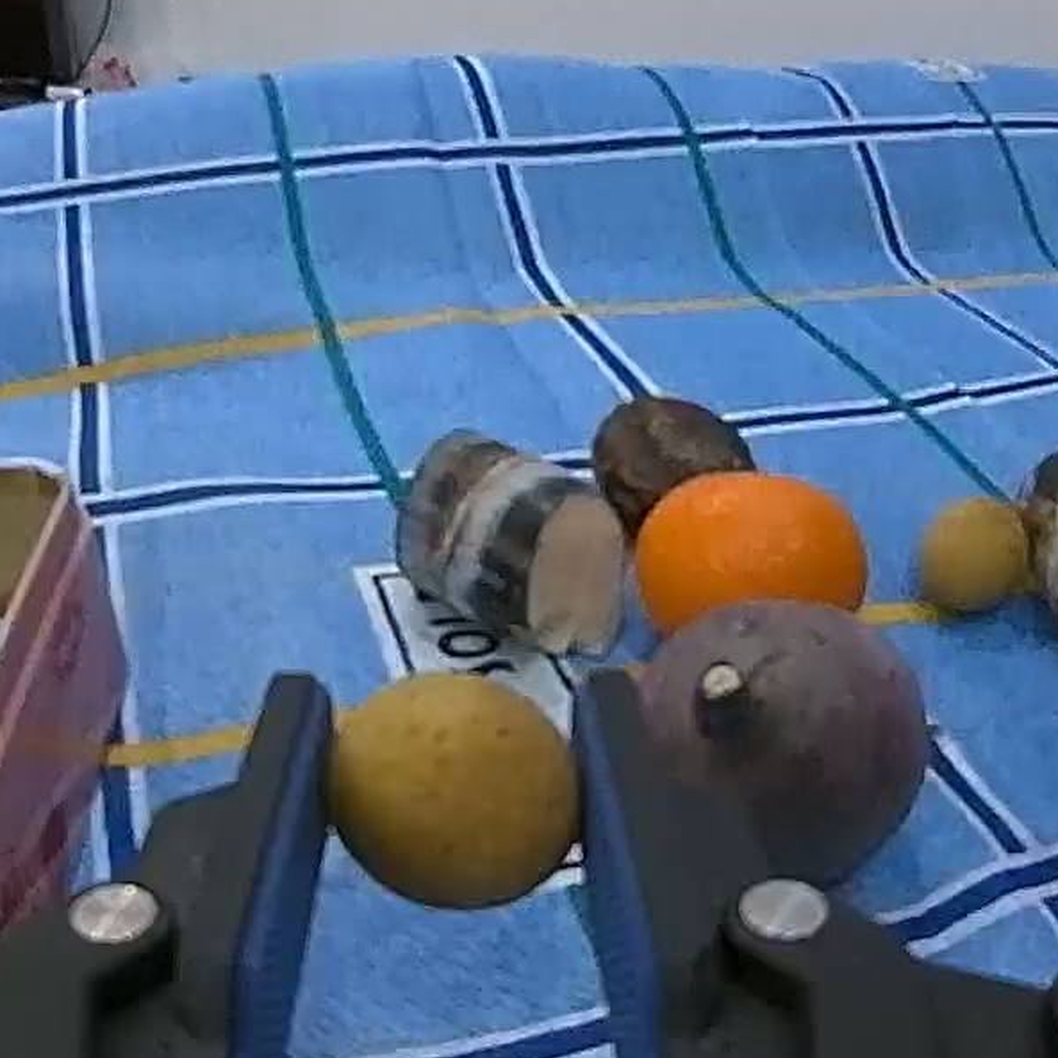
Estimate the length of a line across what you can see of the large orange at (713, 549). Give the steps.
Real span: about 4.5 cm
Edge pixels: (634, 559), (857, 531)
Apparent span = sqrt((857 - 634)^2 + (559 - 531)^2) = 225 px
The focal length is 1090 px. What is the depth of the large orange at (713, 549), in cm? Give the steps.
Distance from the camera = focal length * real span / apparent span = 1090 * 4.5 / 225 = 21.8 cm
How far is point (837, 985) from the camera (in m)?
0.068
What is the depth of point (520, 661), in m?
0.226
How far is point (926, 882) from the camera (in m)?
0.168
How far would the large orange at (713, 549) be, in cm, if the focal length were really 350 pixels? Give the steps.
Distance from the camera = focal length * real span / apparent span = 350 * 4.5 / 225 = 7.0 cm
